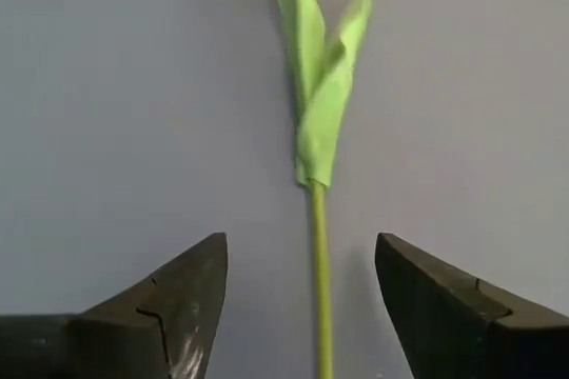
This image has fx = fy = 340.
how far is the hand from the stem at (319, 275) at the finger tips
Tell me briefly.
Around 1.5cm, I'd say.
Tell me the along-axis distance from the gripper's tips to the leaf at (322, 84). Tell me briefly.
Something like 4.2cm.
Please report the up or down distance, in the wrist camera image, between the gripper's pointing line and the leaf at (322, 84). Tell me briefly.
I'd say 4.8cm up.
